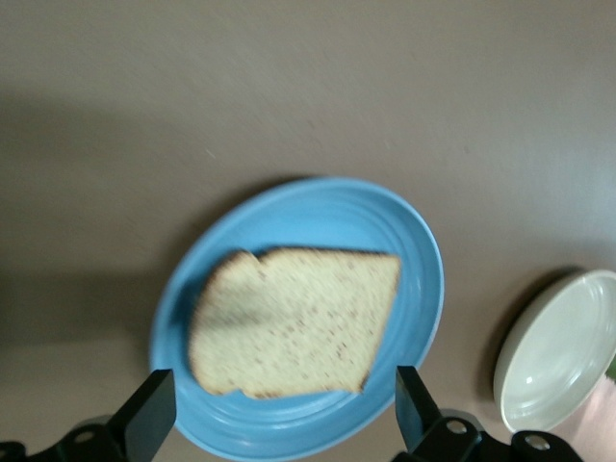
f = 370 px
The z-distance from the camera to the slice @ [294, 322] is 236 millimeters.
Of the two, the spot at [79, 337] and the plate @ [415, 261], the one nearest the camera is the spot at [79, 337].
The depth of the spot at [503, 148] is 295 millimeters.
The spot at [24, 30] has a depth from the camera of 155 millimeters.
